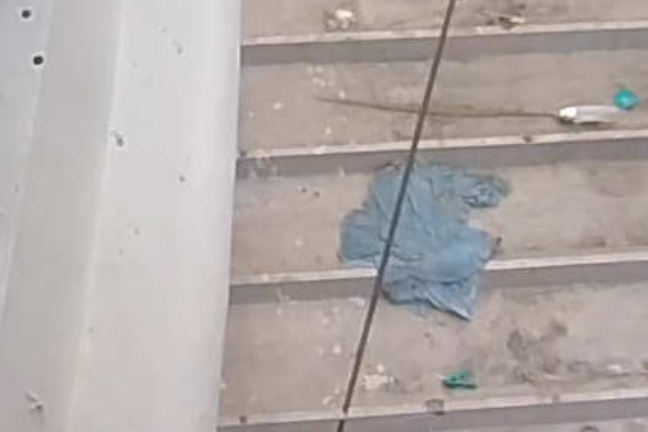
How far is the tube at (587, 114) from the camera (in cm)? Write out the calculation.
Edges: (557, 117), (624, 113)
Actual size ≈ 13.0 cm
Size in the image = √((624 - 557)² + (117 - 113)²) = 67 px
Focal length ≈ 890 px
Distance = focal length · actual size / size in the image = 890 · 13.0 / 67 = 172.7 cm
